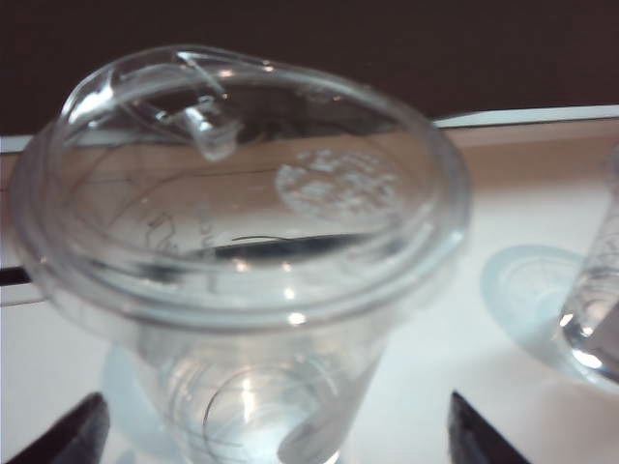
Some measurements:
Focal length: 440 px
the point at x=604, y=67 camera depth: 41 centimetres
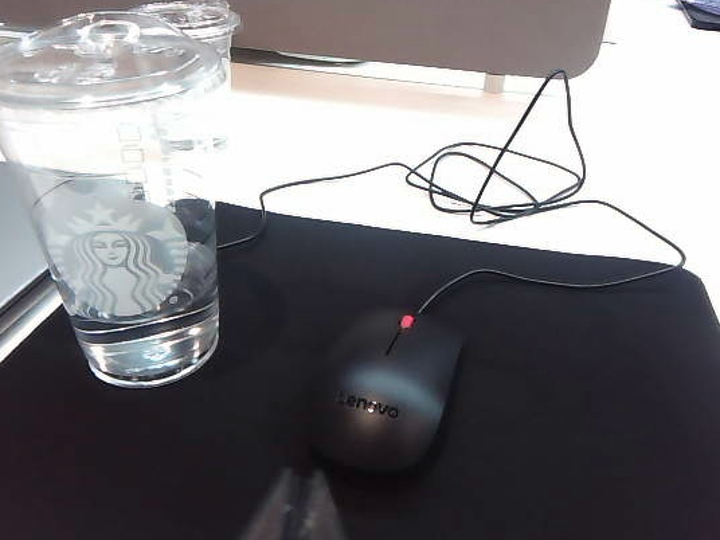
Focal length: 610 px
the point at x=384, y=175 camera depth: 50 centimetres
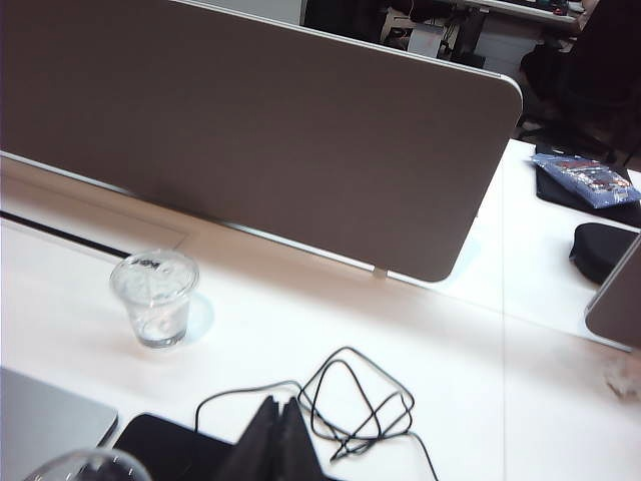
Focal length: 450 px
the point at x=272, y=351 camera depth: 60 centimetres
